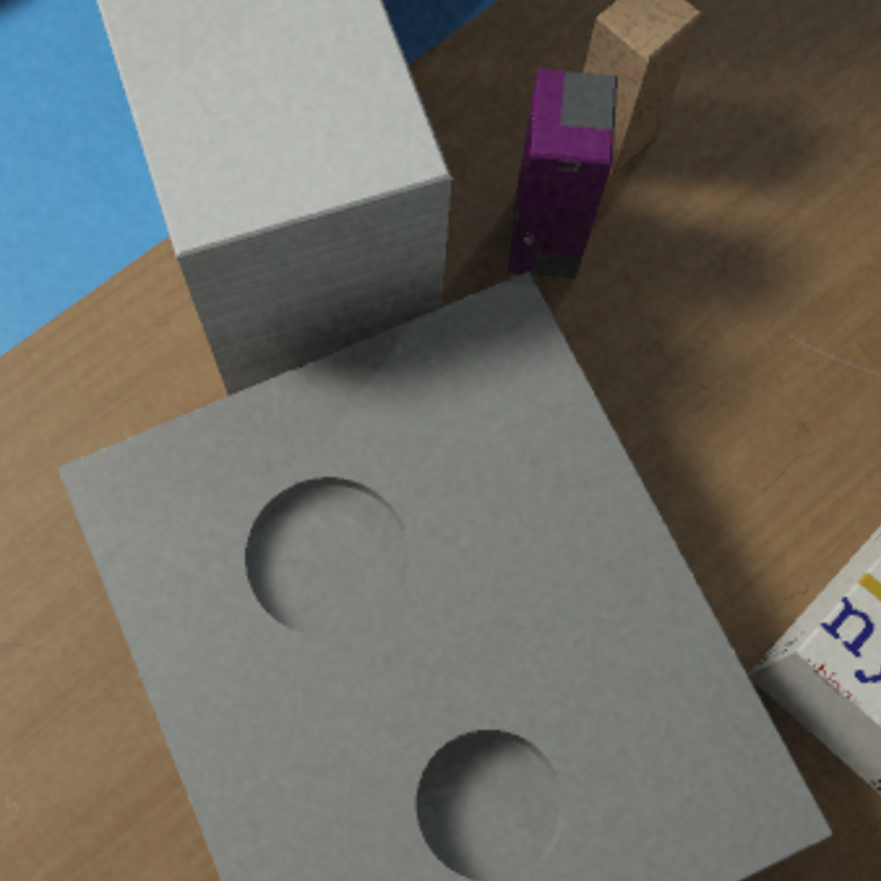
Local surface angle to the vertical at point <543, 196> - 0°
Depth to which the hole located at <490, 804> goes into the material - 1 centimetre
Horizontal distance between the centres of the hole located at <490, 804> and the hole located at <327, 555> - 7 centimetres
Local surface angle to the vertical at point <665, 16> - 90°
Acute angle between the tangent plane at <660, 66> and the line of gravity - 1°
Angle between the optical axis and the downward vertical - 21°
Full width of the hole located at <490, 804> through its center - 4 centimetres
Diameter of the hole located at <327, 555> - 4 centimetres
